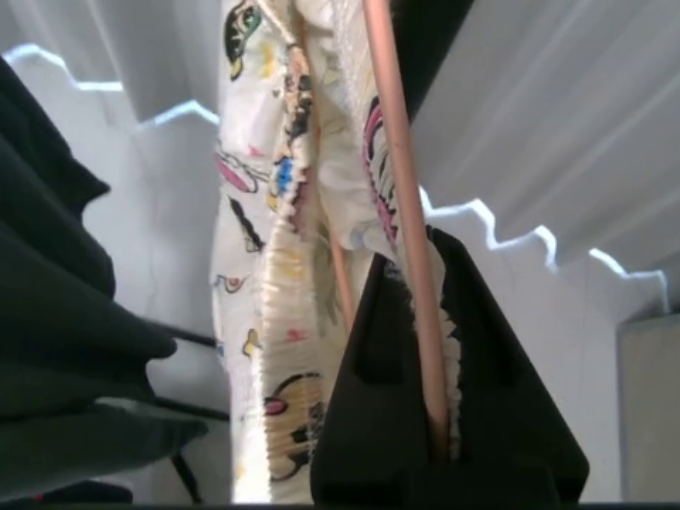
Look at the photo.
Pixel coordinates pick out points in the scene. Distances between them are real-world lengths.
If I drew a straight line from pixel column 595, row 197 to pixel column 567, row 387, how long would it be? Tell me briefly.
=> 506mm
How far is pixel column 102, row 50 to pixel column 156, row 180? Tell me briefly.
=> Estimated: 314mm.
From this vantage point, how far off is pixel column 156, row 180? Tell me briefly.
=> That's 1169mm.
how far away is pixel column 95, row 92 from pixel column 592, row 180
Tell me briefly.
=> That's roughly 1232mm.
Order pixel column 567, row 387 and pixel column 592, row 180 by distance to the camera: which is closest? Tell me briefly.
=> Pixel column 592, row 180 is nearer.
